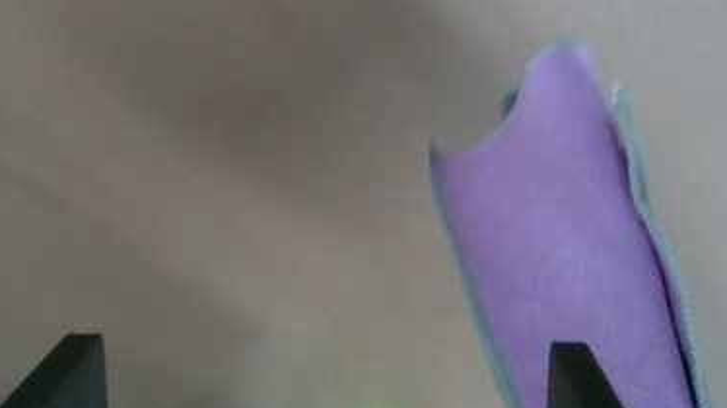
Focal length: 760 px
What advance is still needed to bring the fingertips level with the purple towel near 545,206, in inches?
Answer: About 4.4 in.
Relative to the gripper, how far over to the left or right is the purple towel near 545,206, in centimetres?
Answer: For the purple towel near 545,206: 7.2 cm to the right.
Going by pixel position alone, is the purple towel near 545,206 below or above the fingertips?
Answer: In the 2D image, the purple towel near 545,206 is above the fingertips.
